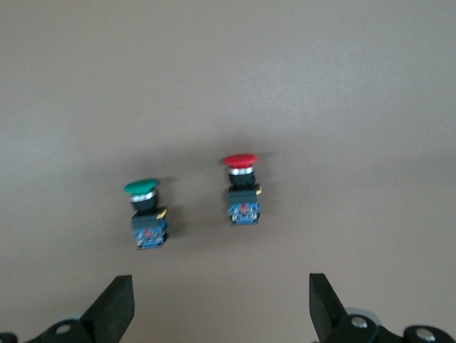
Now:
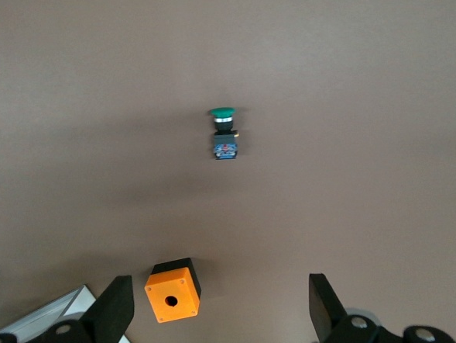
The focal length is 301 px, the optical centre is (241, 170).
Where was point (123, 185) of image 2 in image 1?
[33, 285]
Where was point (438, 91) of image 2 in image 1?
[425, 133]
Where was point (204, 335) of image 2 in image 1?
out of view
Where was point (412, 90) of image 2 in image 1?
[388, 135]
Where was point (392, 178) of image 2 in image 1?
[380, 251]
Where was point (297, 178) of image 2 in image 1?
[252, 262]
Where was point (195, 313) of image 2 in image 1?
out of view
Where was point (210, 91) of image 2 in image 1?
[125, 161]
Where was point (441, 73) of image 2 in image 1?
[425, 110]
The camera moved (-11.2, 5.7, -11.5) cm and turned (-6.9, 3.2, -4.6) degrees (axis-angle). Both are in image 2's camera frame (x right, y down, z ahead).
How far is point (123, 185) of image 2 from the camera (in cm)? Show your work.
Match in image 1: (33, 285)
Lens distortion: small
Without the rotation = (33, 285) rotated by (6.9, -3.2, 4.6) degrees = (8, 231)
Parallax in x = 8 - 123 = -115 px
Pixels from centre = 8 - 241 = -233 px
Depth = (focal length · move right - pixels from centre · move ahead) / parallax = (301 · (-11.2) - (-233) · (-11.5)) / (-115) = (-3371.2 - 2679.5) / (-115) = -6050.7 / (-115) = 52.6 cm
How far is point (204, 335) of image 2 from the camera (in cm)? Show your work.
Match in image 1: out of view, so can't triangulate
Estimated depth ≈ 61.1 cm
